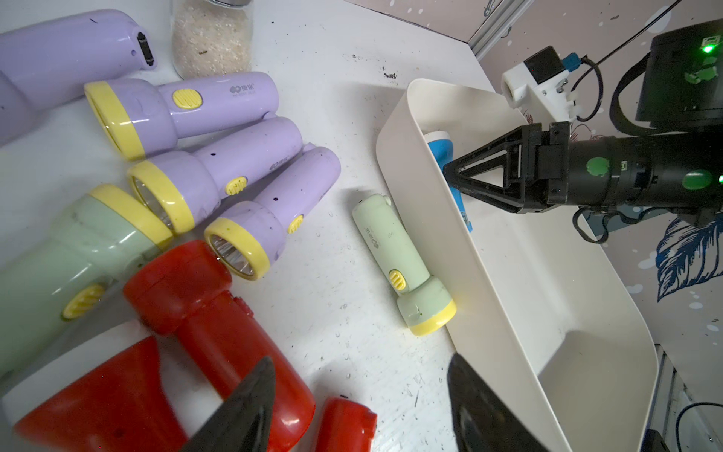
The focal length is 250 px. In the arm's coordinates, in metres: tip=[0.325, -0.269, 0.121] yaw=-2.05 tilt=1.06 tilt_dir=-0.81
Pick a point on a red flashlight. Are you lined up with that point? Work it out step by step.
Red flashlight: at (347, 427)
Going straight down, the gripper lands at: (296, 367)
Gap right in the image ≈ 0.034 m
Gap up in the image ≈ -0.032 m
Image right, in the arm's axes = (cos(yaw), sin(yaw)) = (cos(-2.05), sin(-2.05)) = (-0.461, -0.887)
Image up, in the arm's axes = (-sin(yaw), cos(yaw)) = (0.887, -0.461)
Move = gap right × image right + gap up × image up = 0.034 × (-0.461, -0.887) + (-0.032) × (0.887, -0.461) = (-0.044, -0.015) m
New position = tip + move = (0.325, -0.269) + (-0.044, -0.015) = (0.281, -0.284) m
Length of the move = √((-0.044)² + (-0.015)²) = 0.046 m
Lined up (within 0.02 m)? 0.046 ≥ 0.02, so no
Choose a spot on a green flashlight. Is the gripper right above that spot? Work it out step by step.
Green flashlight: at (427, 308)
Going straight down, the gripper lands at: (296, 367)
Gap right in the image ≈ 0.100 m
Gap up in the image ≈ 0.039 m
Image right, in the arm's axes = (cos(yaw), sin(yaw)) = (cos(-2.05), sin(-2.05)) = (-0.461, -0.887)
Image up, in the arm's axes = (-sin(yaw), cos(yaw)) = (0.887, -0.461)
Move = gap right × image right + gap up × image up = 0.100 × (-0.461, -0.887) + 0.039 × (0.887, -0.461) = (-0.012, -0.107) m
New position = tip + move = (0.325, -0.269) + (-0.012, -0.107) = (0.313, -0.376) m
Length of the move = √((-0.012)² + (-0.107)²) = 0.108 m
Lined up (within 0.02 m)? 0.108 ≥ 0.02, so no
